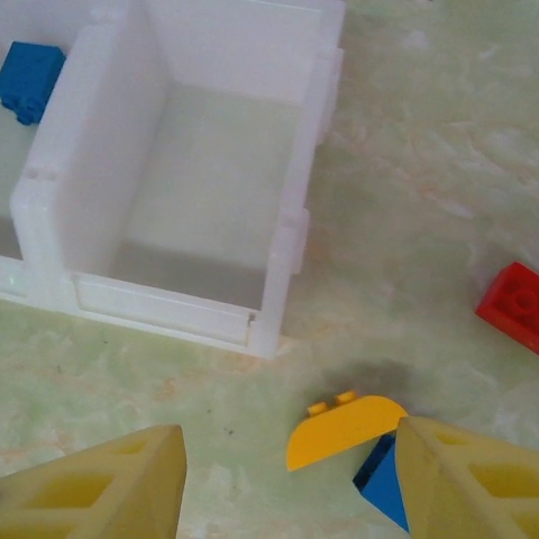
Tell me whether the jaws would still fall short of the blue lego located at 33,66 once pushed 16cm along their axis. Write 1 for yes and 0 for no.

1

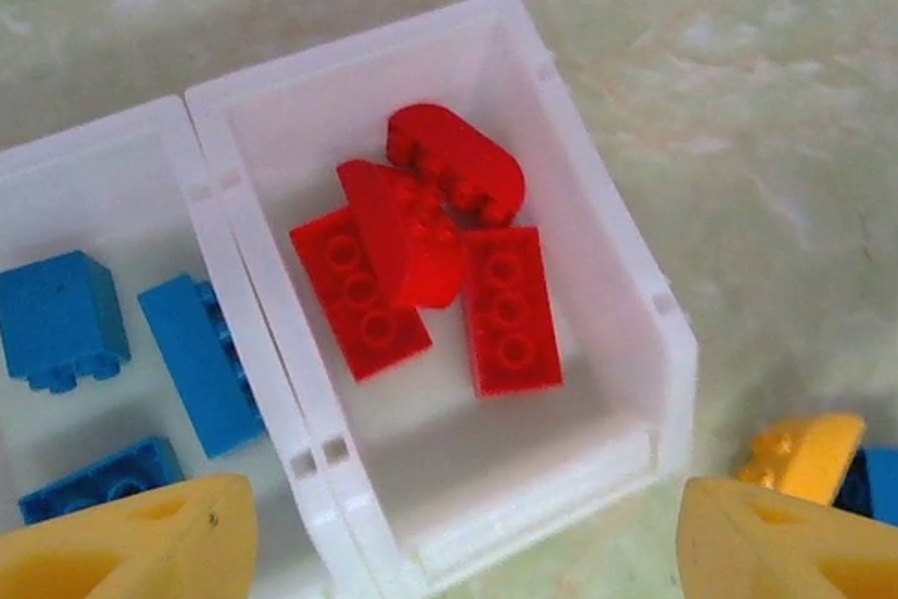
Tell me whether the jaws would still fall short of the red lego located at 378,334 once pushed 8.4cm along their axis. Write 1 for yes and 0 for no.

1

